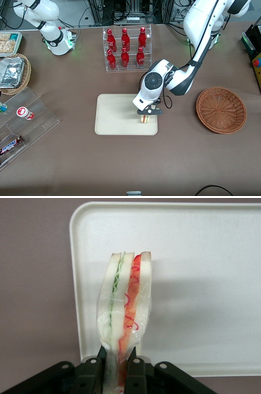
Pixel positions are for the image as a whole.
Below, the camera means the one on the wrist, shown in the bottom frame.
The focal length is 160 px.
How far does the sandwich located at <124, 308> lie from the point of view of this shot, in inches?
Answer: approximately 5.5 inches
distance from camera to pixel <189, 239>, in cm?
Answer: approximately 22.5 centimetres
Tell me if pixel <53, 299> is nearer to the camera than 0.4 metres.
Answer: yes
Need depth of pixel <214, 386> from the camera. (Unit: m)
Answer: approximately 0.289 metres
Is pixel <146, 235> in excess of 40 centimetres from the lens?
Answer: no
